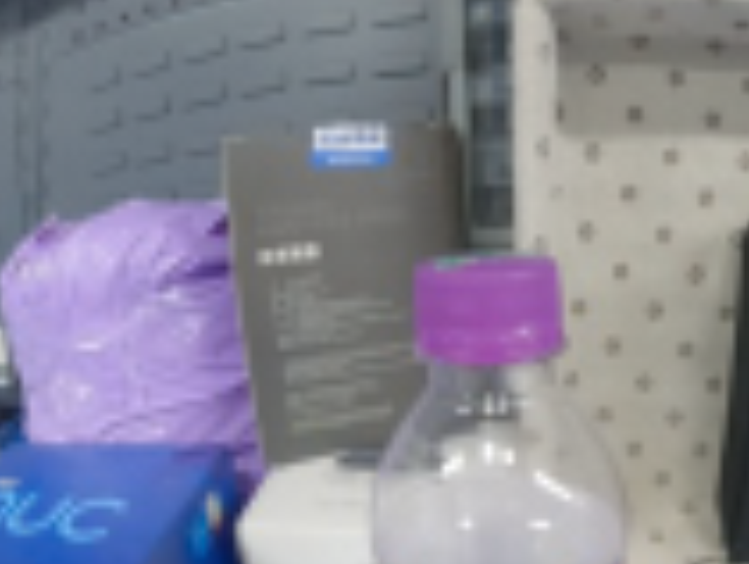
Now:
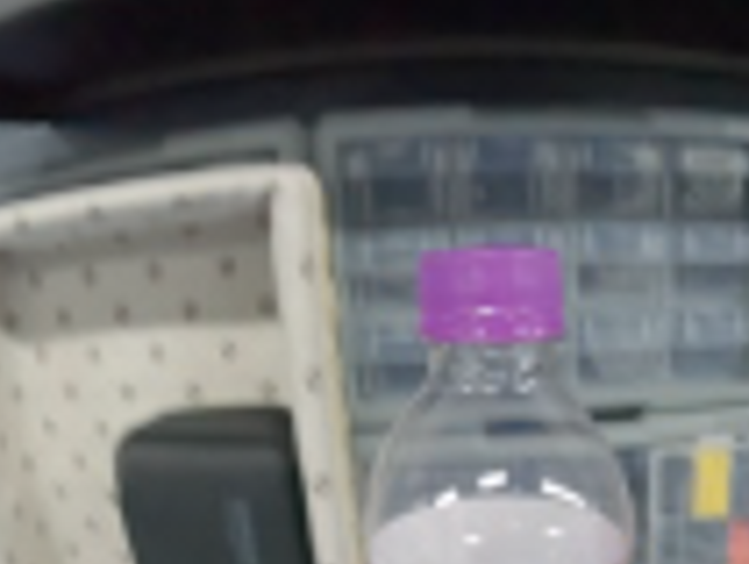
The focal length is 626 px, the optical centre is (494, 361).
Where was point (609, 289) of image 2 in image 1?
out of view
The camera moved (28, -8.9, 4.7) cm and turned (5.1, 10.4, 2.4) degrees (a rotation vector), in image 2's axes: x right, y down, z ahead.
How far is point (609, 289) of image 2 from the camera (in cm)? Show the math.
Same point in image 1: out of view, so can't triangulate
Estimated depth ≈ 36.4 cm
